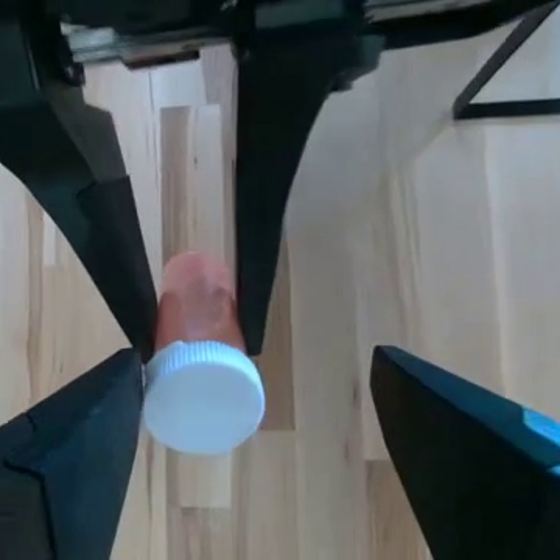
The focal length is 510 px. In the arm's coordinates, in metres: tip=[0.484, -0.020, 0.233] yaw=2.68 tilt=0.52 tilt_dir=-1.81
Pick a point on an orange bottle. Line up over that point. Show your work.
Orange bottle: at (204, 397)
Spot straight below the gripper: (265, 367)
Offset right in the image ≈ -0.013 m
Offset up in the image ≈ -0.006 m
Image right, in the arm's axes = (cos(yaw), sin(yaw)) = (cos(2.68), sin(2.68)) = (-0.895, 0.445)
Image up, in the arm's axes = (-sin(yaw), cos(yaw)) = (-0.445, -0.895)
Move = offset right × image right + offset up × image up = -0.013 × (-0.895, 0.445) + (-0.006) × (-0.445, -0.895) = (0.014, 0.000) m
Goal = tip + move = (0.484, -0.020) + (0.014, 0.000) = (0.498, -0.020) m
Length of the move = √(0.014² + 0.000²) = 0.014 m
Lined up to begin with (within 0.02 m)? 0.014 < 0.02, so yes
